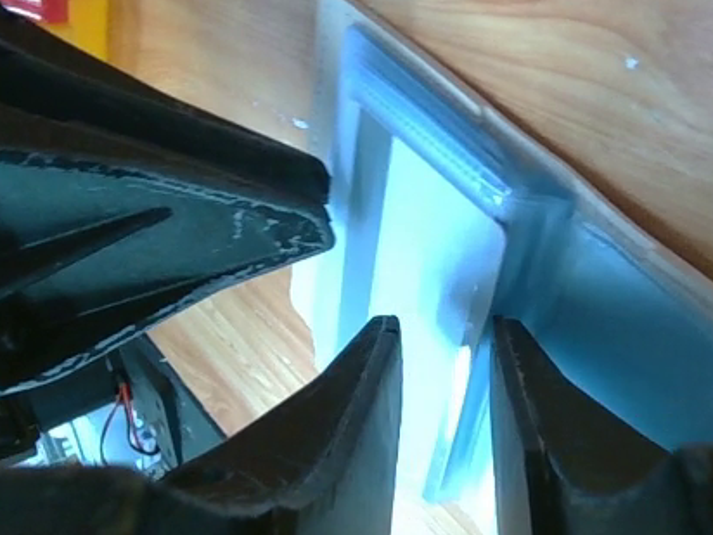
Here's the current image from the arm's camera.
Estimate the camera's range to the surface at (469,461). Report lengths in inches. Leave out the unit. 6.9
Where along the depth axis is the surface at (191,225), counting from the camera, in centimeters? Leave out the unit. 16.4
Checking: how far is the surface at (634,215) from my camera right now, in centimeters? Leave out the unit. 12.0
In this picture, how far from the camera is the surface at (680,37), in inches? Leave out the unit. 4.0
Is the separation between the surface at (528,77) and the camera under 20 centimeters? Yes
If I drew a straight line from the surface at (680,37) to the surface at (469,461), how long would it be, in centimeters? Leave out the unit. 11.0
